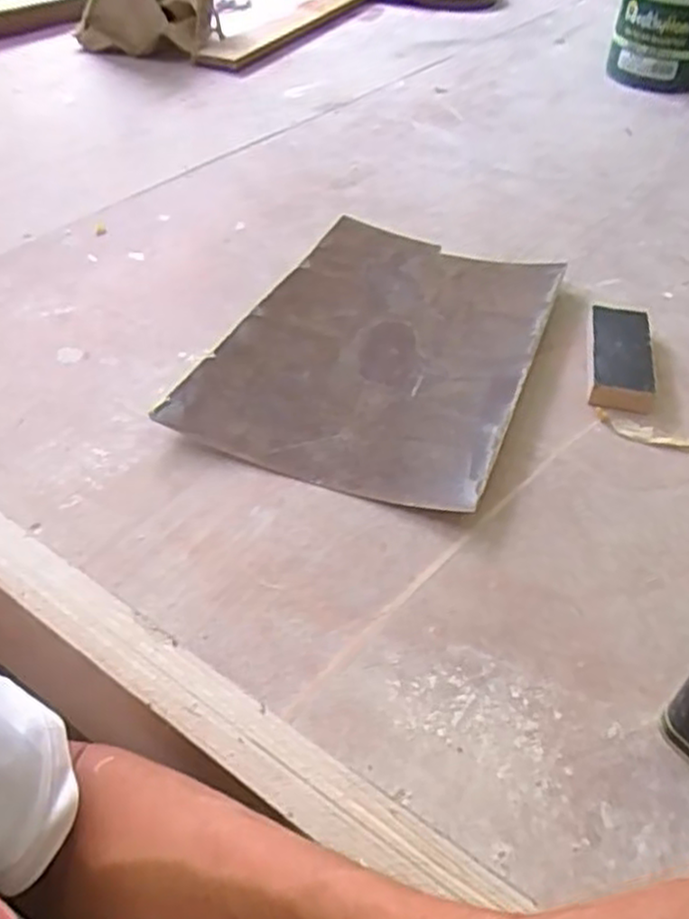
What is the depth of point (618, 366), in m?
0.64
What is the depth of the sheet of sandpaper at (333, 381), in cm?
65.2
